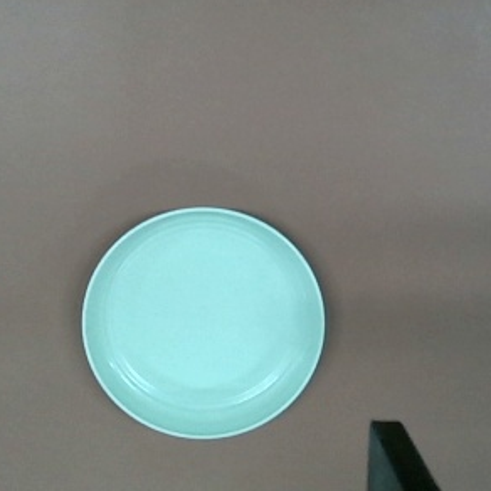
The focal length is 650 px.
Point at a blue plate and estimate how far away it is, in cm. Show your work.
Position in the image: (205, 322)
Edges: (83, 323), (323, 323)
Span in pixels = 323 − 83 = 240 px
True span ≈ 19.8 cm
Depth = focal length × true span / span in pixels = 650 × 19.8 / 240 = 53.6 cm
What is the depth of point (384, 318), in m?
0.555
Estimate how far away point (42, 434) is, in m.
0.571
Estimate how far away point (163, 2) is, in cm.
51.7
